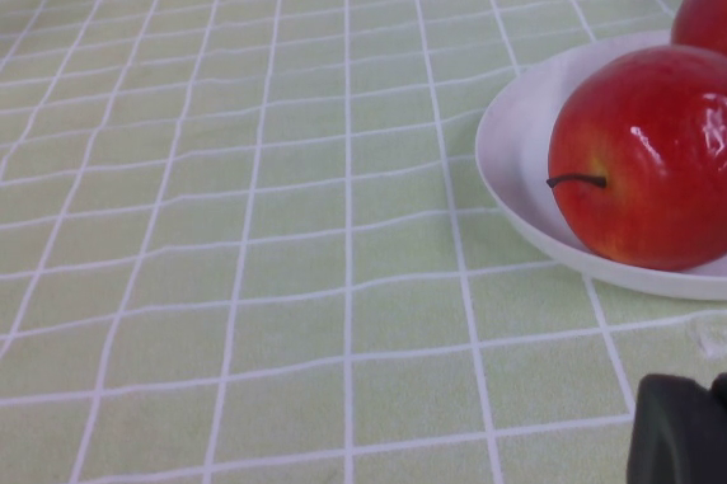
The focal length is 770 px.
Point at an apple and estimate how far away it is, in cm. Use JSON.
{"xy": [674, 145], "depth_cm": 25.0}
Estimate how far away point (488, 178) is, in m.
0.33
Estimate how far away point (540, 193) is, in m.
0.35
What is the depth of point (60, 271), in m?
0.36
